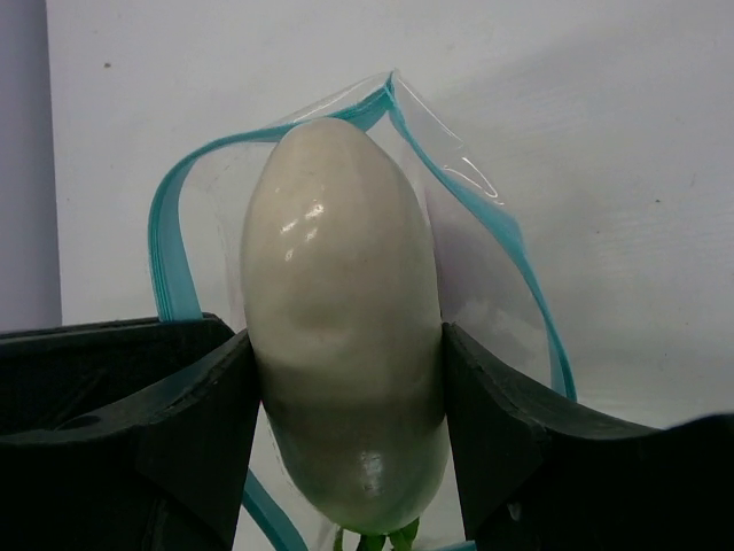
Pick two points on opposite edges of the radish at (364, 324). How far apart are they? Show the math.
Physical size: about 5.2 cm
Endpoints: (250, 336), (440, 317)
Apparent size = sqrt((440 - 250)^2 + (336 - 317)^2) = 191 px
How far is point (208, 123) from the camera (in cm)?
38.5
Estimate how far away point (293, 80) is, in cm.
32.4
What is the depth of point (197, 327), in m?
0.133
